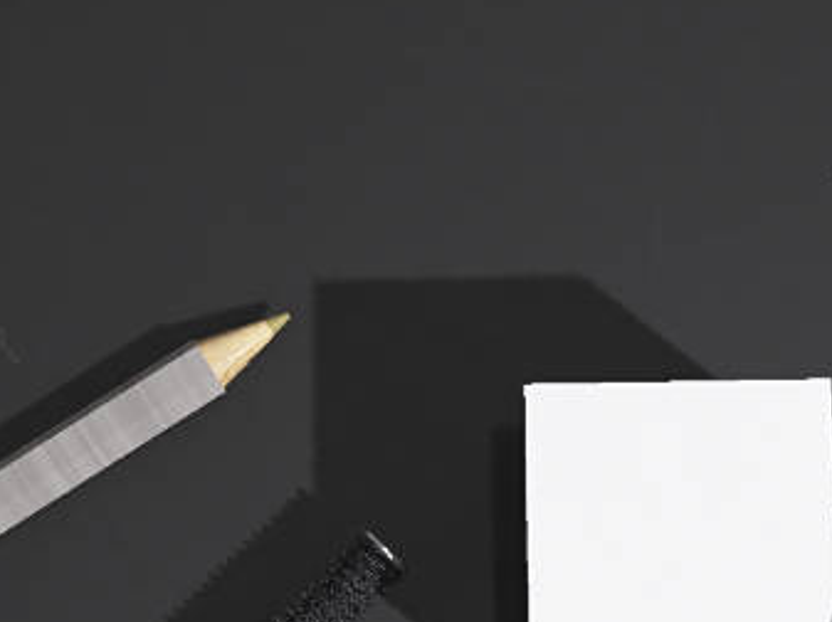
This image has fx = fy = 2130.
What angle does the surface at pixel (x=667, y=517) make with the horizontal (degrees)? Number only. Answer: 0
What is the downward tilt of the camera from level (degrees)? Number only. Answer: 75
